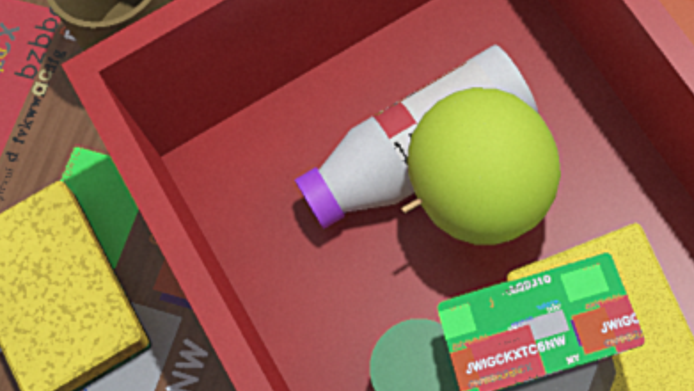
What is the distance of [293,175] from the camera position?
810 mm

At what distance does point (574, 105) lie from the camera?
79.9 cm

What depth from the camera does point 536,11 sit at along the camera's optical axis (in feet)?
2.694

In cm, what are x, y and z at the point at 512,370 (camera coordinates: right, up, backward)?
(7.5, -7.9, -66.6)

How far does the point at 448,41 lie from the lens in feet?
2.700

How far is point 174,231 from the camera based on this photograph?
26.87 inches

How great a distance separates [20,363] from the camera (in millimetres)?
774

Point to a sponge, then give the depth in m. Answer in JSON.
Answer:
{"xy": [52, 295], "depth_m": 0.784}

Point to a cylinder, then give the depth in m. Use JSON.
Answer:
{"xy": [416, 374], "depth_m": 0.725}

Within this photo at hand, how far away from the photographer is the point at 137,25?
28.42 inches

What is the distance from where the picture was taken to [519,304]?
68.6 cm

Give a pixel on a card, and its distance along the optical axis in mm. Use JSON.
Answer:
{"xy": [540, 324], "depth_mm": 677}
